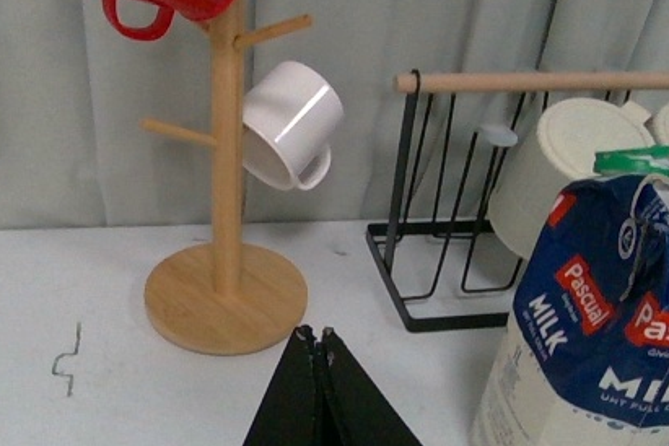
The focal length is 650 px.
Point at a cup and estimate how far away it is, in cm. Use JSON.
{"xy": [292, 111], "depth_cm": 44.5}
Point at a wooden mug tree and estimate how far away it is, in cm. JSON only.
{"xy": [227, 295], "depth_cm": 49.5}
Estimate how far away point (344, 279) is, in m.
0.541
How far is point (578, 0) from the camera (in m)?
0.496
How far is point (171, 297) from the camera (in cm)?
49.6
